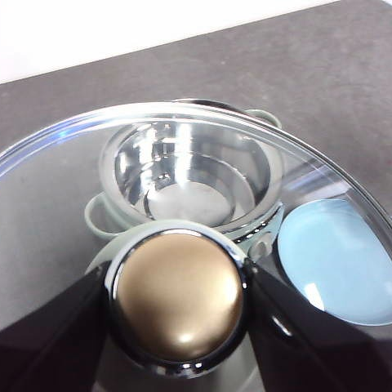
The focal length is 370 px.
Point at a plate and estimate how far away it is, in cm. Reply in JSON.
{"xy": [338, 261], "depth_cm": 52.1}
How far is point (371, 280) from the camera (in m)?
0.503
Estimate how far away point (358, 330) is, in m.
0.084
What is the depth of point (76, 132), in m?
0.176
